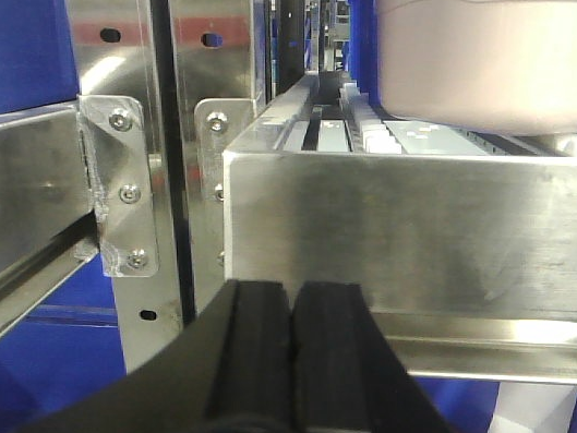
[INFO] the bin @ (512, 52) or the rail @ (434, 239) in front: rail
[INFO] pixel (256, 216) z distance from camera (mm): 200
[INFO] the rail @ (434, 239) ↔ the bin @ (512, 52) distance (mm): 238
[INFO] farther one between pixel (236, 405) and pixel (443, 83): pixel (443, 83)
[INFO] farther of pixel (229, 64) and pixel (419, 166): pixel (229, 64)
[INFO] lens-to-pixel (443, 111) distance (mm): 430
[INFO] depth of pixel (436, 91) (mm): 430
